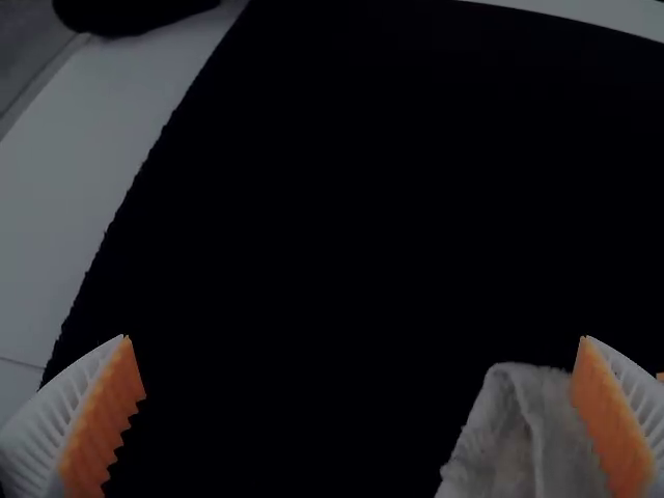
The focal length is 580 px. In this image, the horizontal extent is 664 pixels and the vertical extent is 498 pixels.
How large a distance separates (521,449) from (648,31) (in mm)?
706

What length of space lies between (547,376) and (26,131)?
0.512m

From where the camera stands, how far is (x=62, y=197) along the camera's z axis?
0.396 m

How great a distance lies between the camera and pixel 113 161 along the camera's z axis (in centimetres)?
42.5

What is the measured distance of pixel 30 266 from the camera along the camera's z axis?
1.141 feet

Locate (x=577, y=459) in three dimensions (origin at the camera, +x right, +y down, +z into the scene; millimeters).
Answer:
(83, 77, 193)

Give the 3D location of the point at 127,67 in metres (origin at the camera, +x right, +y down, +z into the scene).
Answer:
(-0.254, -0.207, 0.538)

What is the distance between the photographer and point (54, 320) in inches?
12.54

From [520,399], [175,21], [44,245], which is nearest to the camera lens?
[520,399]

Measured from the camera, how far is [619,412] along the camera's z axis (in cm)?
10.1

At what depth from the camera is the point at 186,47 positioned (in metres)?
0.563

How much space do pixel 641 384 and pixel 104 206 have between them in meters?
0.386

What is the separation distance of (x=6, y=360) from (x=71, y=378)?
267mm

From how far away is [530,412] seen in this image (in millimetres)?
200

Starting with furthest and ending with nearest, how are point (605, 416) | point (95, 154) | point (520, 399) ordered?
point (95, 154) > point (520, 399) > point (605, 416)

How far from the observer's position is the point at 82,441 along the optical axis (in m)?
0.091

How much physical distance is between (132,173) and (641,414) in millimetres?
407

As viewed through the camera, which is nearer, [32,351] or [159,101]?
[32,351]

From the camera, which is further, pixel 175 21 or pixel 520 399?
pixel 175 21

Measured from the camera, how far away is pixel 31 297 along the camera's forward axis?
33.0 cm

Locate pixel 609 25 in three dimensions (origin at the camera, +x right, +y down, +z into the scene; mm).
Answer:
(340, -321, 652)

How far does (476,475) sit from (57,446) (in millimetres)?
162

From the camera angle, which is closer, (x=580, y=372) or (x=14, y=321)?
(x=580, y=372)
